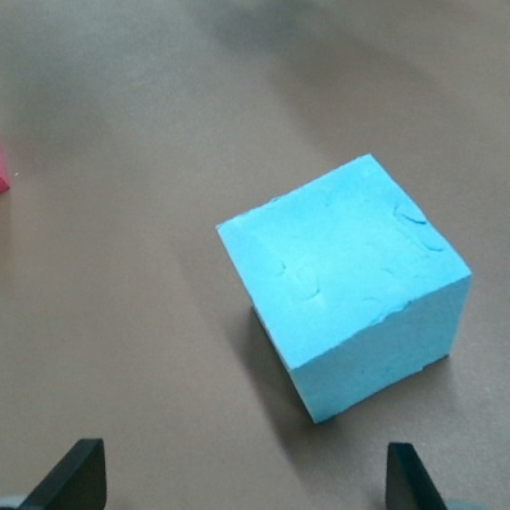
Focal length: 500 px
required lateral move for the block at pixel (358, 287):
Right
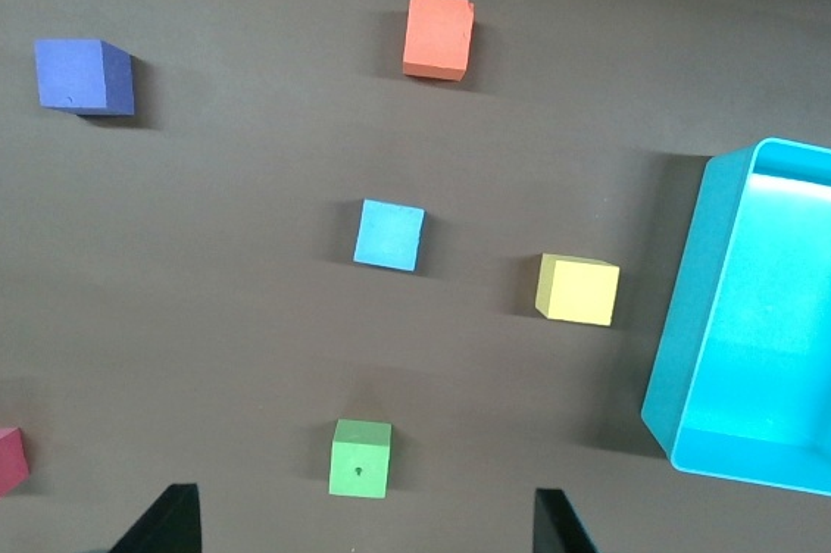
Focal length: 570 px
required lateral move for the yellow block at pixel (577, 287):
Right
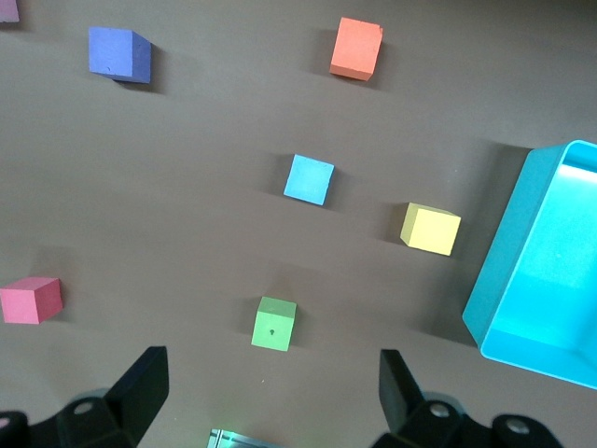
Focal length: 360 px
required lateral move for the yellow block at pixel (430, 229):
Right
